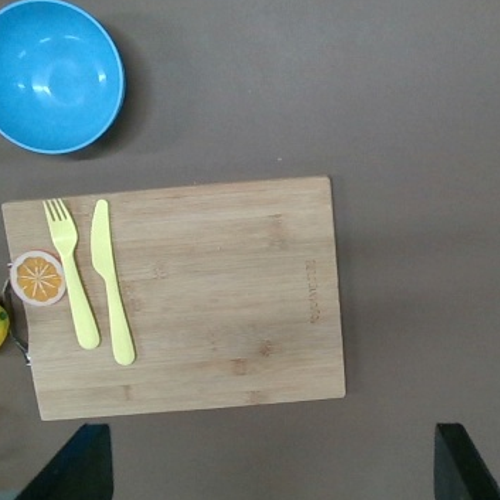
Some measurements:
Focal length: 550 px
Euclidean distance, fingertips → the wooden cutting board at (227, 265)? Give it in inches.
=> 15.9
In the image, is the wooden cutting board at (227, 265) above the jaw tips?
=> yes
